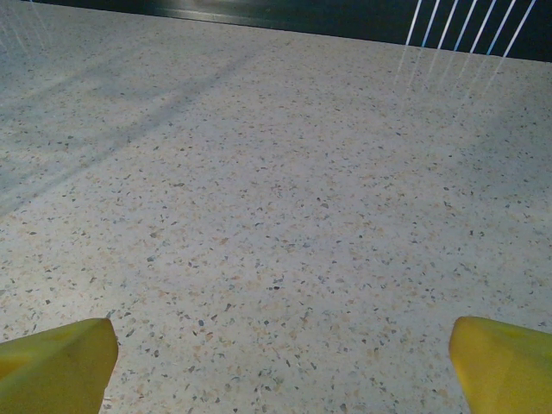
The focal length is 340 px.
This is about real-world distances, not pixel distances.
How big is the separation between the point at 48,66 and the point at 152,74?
109 mm

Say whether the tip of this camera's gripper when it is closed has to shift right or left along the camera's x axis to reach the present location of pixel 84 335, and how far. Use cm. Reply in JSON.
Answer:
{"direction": "left", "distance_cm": 4.8}

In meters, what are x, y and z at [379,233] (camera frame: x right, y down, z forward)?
(0.064, 0.014, 0.212)

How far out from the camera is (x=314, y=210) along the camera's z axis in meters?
0.22

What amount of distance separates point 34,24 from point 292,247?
443mm

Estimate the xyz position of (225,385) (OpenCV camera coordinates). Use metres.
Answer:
(-0.023, 0.079, 0.152)

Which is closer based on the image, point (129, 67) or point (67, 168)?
point (67, 168)

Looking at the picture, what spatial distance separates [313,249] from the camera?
0.20 m

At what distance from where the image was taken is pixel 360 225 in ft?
0.71

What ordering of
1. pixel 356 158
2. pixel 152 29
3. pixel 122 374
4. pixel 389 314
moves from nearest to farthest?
pixel 122 374, pixel 389 314, pixel 356 158, pixel 152 29

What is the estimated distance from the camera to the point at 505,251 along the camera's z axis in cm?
20.6

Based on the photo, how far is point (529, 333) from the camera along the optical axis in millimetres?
77

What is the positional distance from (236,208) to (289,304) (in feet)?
0.25

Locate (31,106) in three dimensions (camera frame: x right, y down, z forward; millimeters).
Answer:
(-215, -91, 292)

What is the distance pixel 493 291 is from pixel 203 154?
0.686ft

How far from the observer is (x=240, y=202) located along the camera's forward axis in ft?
0.74

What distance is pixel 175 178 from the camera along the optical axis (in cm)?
23.9

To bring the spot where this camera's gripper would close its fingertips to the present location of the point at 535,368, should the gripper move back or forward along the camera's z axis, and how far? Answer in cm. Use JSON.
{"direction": "back", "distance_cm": 2.9}

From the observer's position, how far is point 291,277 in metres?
0.19

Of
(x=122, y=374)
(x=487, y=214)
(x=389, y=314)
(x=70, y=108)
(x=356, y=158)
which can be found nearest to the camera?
(x=122, y=374)

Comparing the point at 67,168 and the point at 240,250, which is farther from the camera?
the point at 67,168

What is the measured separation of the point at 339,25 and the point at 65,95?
0.31 m

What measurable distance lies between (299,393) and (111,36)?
42.6 centimetres

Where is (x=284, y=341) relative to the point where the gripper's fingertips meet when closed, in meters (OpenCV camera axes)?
(0.002, 0.030, 0.073)

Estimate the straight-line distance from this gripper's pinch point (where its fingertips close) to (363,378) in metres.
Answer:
0.09

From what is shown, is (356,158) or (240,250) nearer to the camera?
(240,250)

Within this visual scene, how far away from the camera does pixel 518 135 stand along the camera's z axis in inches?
11.29
